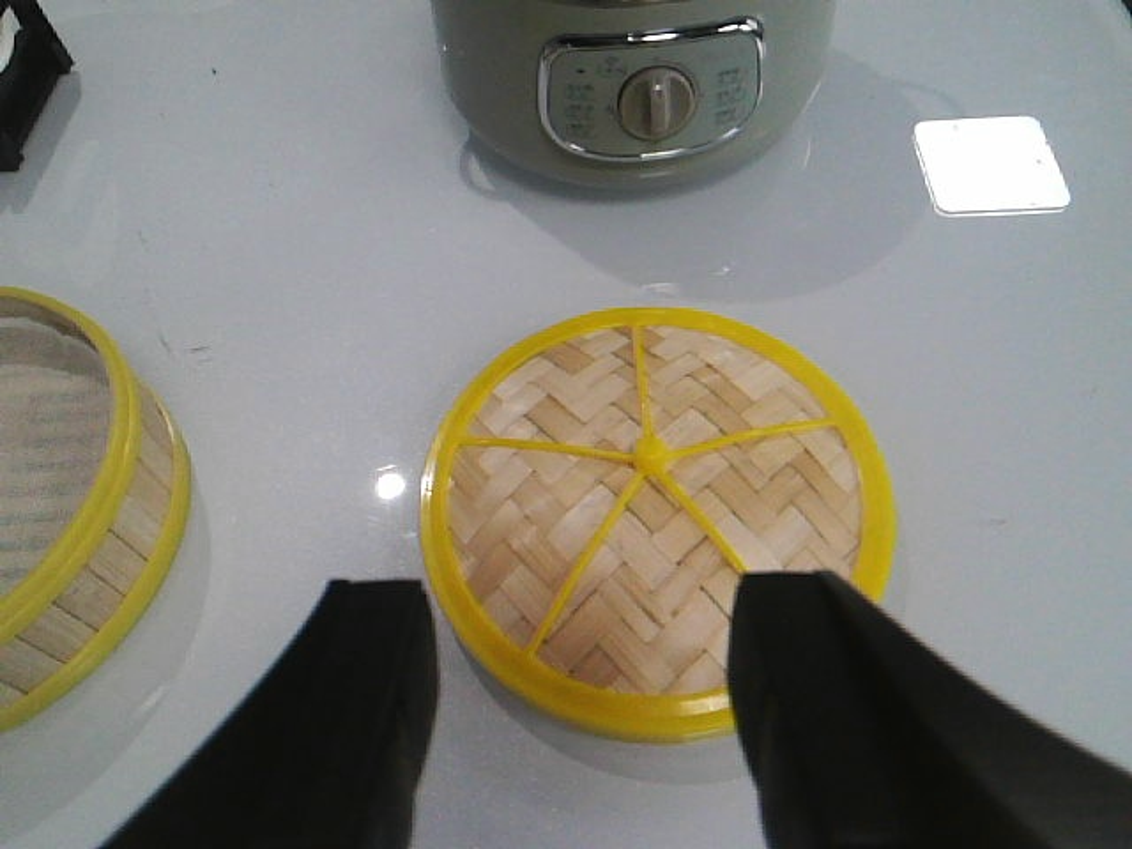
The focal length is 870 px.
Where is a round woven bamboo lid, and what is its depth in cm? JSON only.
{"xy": [642, 458], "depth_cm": 39.2}
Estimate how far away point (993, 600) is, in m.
0.390
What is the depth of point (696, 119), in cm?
47.4
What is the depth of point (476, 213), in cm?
55.0
